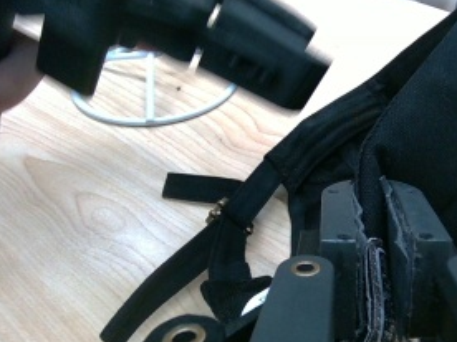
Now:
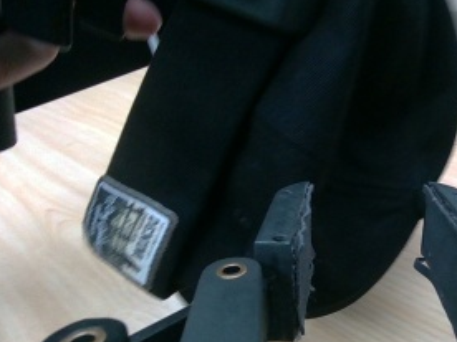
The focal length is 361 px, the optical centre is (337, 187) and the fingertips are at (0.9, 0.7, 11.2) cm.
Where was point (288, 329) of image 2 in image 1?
[349, 327]
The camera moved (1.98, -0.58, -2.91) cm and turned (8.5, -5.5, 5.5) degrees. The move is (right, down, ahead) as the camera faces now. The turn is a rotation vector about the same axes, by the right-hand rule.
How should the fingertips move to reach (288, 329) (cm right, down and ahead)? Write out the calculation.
Match in image 1: (349, 327)
Lens distortion: small
Corrected for the turn = (349, 327) rotated by (-8.5, 5.5, -5.5) degrees = (403, 391)
Disparity in x = 403 - 288 = 115 px
Pixels from centre = 403 - 337 = 66 px
Depth = (focal length * move right - pixels from centre * move ahead) / disparity = (361 * 1.98 - 66 * (-2.91)) / 115 = (714.78 - (-192.06)) / 115 = 906.84 / 115 = 7.9 cm
Right of the camera = (x - centre x) * depth / focal length = (288 - 337) * 7.9 / 361 = -1.1 cm
Down from the camera = (y - centre y) * depth / focal length = (329 - 187) * 7.9 / 361 = 3.1 cm
From the fingertips = (right, down, depth) - fingertips = (-1.1, 3.1, 7.9) - (0.9, 0.7, 11.2) = (-2.0, 2.4, -3.3) cm
Between the fingers? maybe
